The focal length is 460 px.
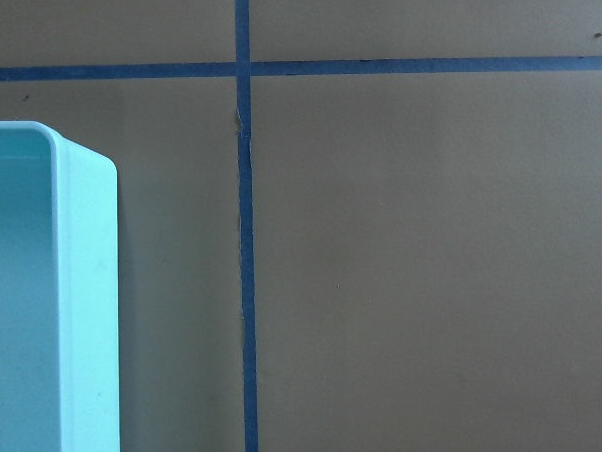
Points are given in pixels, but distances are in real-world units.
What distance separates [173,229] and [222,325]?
3.20 inches

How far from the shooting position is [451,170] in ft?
1.126

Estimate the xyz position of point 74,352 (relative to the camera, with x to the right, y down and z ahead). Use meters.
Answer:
(-0.130, 0.072, 0.265)

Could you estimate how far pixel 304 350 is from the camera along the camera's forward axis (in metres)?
0.351

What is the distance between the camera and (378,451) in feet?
1.163

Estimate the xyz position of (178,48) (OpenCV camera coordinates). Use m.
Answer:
(-0.090, -0.130, 0.339)

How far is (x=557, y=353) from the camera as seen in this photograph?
35.1 cm

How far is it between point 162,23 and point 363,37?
0.147m

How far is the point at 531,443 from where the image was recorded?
354 millimetres

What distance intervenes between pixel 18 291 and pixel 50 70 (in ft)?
0.543

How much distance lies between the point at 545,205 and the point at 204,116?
0.859 feet

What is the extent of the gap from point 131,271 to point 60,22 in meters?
0.190

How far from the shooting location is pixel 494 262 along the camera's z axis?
1.138 ft

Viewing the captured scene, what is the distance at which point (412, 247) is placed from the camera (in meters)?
0.346

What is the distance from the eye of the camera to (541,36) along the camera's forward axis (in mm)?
338

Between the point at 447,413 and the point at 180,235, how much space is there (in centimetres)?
24.4

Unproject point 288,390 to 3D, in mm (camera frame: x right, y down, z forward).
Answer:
(-10, 125, 352)

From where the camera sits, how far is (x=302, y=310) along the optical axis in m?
0.349
